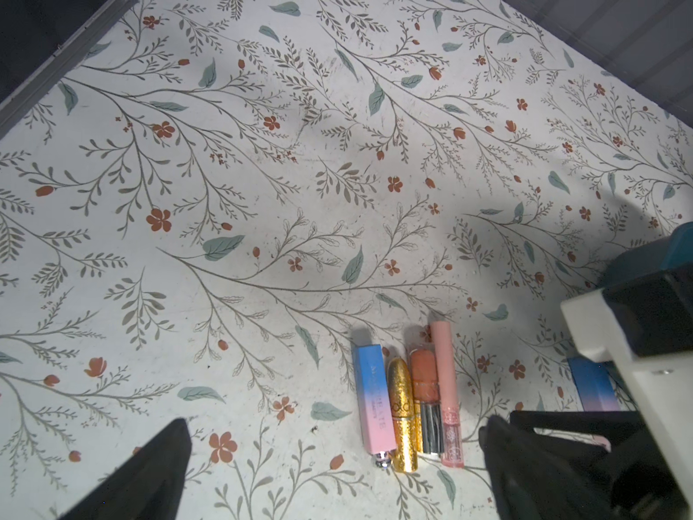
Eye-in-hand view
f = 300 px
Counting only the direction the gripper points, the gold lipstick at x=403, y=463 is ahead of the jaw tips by 2.7 inches.
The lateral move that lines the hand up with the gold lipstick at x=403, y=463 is 2.0 inches to the right.
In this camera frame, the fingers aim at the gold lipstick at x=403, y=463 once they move down.
